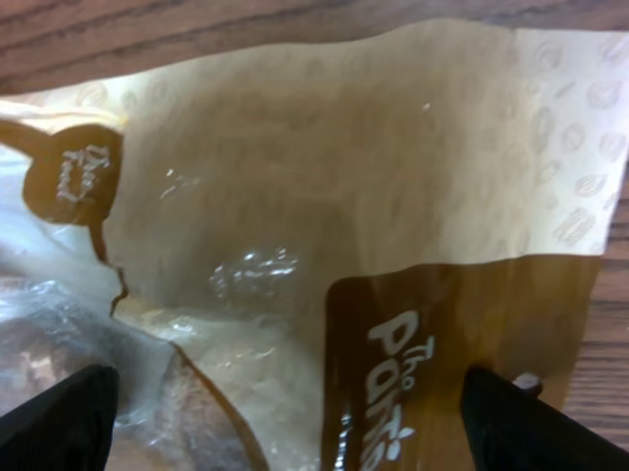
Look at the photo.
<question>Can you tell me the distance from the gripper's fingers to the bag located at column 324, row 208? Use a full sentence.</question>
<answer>The bag located at column 324, row 208 is located 0.04m from the end effector's fingertips.</answer>
